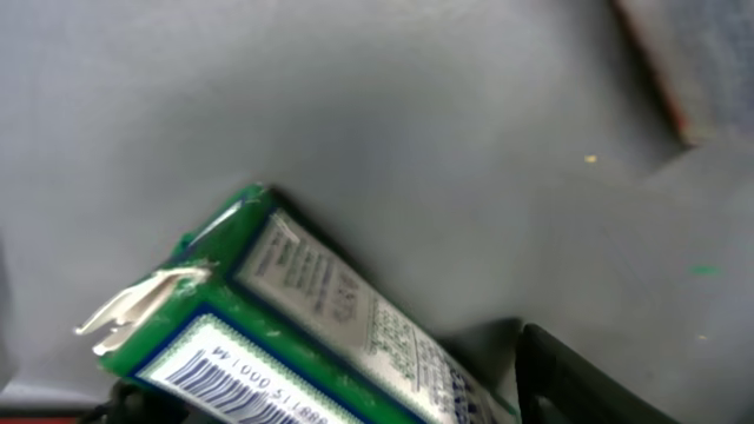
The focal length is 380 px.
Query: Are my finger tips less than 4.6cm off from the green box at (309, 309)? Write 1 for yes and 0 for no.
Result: 1
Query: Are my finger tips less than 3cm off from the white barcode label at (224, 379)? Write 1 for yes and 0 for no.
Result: 0
